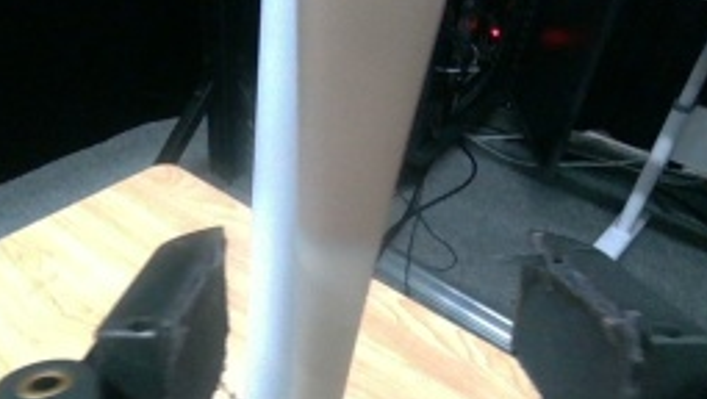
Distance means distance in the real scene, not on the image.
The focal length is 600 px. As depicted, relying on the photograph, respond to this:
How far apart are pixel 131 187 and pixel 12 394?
23.48 inches

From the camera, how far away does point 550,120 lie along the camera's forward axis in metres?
1.878

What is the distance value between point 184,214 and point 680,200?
5.488 ft

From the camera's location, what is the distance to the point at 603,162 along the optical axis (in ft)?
6.447

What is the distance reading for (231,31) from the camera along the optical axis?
146.2 cm

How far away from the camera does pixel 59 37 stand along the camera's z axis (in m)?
1.383

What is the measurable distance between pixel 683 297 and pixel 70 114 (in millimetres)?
1558

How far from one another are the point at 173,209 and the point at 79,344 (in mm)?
187

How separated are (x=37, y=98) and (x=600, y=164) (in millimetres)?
1609

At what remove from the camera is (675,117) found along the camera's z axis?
145.0 centimetres

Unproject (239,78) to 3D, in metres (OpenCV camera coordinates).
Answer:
(-0.291, -0.305, 1.545)

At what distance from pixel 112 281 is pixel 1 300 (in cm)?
8.9

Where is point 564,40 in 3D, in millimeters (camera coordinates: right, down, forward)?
(593, -448, 1791)

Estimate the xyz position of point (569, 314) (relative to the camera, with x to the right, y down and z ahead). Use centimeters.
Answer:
(2.9, 1.6, 8.3)

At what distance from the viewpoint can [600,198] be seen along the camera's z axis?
1.836 m

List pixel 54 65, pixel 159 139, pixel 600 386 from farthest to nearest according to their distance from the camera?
pixel 159 139 → pixel 54 65 → pixel 600 386

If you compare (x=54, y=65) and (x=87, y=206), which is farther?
(x=54, y=65)

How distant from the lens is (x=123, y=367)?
0.218 feet

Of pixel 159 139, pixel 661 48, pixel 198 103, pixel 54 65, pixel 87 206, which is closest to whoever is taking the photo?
pixel 87 206

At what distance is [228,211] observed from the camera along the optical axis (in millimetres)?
605

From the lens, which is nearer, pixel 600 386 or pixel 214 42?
pixel 600 386

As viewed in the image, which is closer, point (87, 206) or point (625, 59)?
point (87, 206)

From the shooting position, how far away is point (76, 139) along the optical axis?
1517mm
